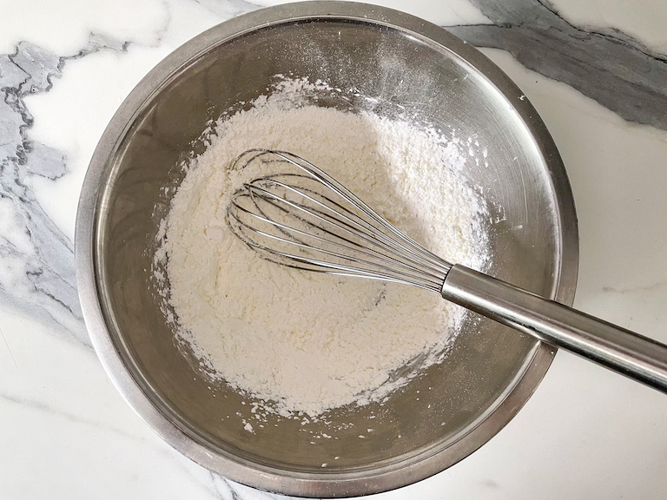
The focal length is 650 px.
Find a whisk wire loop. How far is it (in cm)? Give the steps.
Position in the image: (324, 226)
Edge pixels: (239, 189), (444, 279)
Size in pixels = √((444 − 239)² + (279 − 189)²) = 224 px
Actual size ≈ 13.2 cm
Distance from the camera = focal length × actual size ÷ size in pixels = 650 × 13.2 ÷ 224 = 38.3 cm
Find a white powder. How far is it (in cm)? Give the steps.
Position in the image: (316, 309)
Edge pixels: (227, 382), (415, 127)
Size in pixels = √((415 − 227)² + (382 − 127)²) = 317 px
Actual size ≈ 18.4 cm
Distance from the camera = focal length × actual size ÷ size in pixels = 650 × 18.4 ÷ 317 = 37.7 cm
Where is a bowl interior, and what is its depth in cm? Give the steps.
Position in the image: (393, 88)
Edge pixels: (300, 473), (352, 22)
Size in pixels = √((352 − 300)² + (473 − 22)²) = 454 px
Actual size ≈ 24.5 cm
Distance from the camera = focal length × actual size ÷ size in pixels = 650 × 24.5 ÷ 454 = 35.1 cm
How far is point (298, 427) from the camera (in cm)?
36.0
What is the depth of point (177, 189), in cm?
37.6
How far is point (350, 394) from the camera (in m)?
0.369
